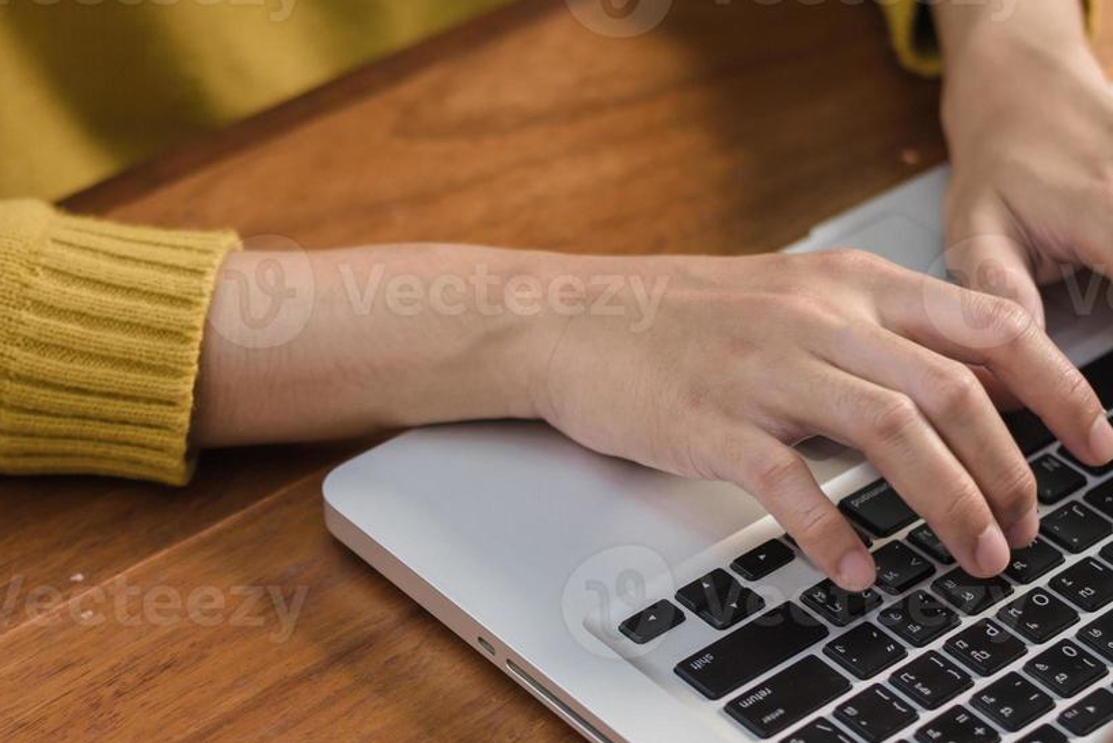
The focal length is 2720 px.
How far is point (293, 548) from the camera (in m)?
0.837
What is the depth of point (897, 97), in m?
1.010
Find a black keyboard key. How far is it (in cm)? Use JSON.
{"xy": [749, 652], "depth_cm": 75.9}
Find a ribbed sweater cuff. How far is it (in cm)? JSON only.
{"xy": [107, 351], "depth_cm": 84.4}
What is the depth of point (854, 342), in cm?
80.5
